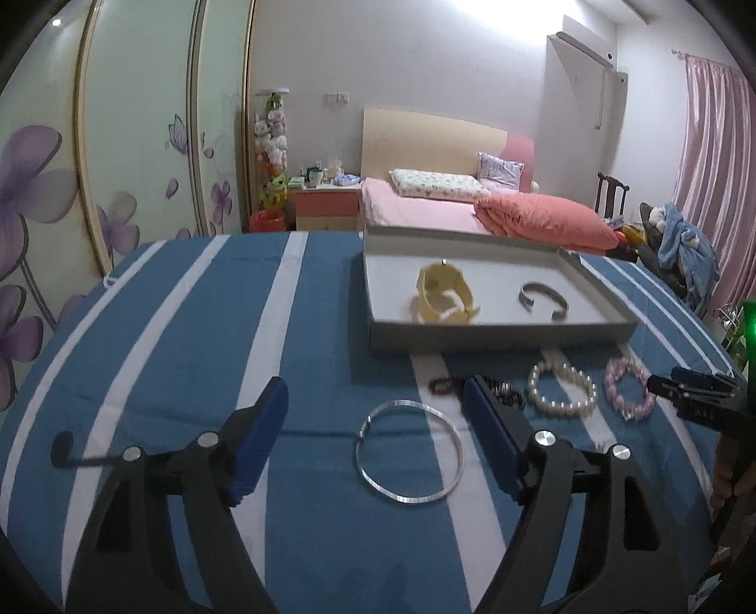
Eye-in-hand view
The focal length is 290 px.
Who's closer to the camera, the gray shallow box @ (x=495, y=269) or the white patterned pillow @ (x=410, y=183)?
the gray shallow box
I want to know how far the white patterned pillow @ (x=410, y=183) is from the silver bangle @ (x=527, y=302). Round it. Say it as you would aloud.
one hundred sixty-three centimetres
